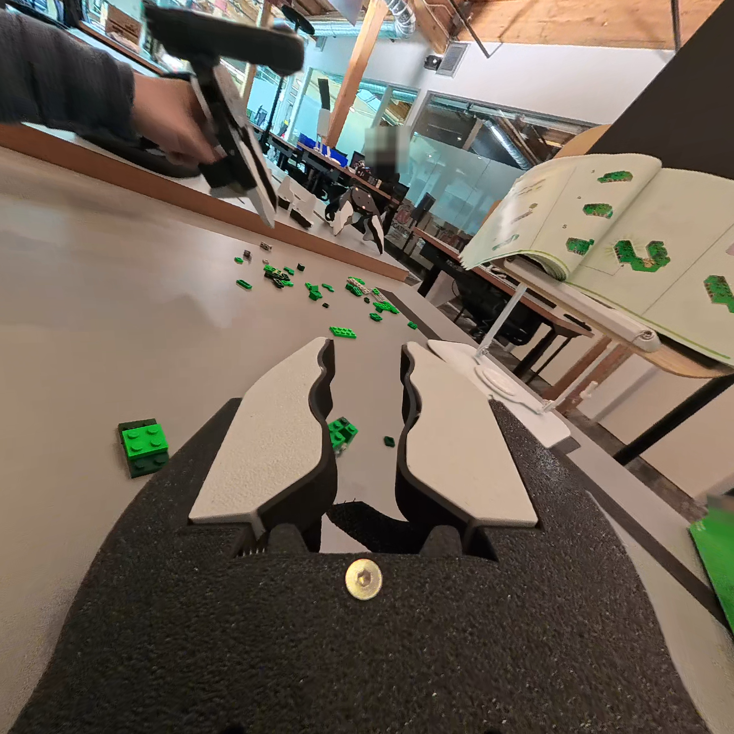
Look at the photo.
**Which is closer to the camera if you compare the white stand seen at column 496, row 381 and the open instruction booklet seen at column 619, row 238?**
That's the open instruction booklet.

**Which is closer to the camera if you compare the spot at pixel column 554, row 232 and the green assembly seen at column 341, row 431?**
That's the green assembly seen at column 341, row 431.

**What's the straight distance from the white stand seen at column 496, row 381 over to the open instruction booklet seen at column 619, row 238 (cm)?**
Best guess: 23.3 centimetres.

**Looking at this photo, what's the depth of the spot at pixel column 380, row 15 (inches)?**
The camera is 157.5 inches from the spot at pixel column 380, row 15.

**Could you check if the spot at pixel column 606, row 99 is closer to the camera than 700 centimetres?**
yes

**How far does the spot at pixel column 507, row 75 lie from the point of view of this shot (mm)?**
It's 3977 millimetres away.

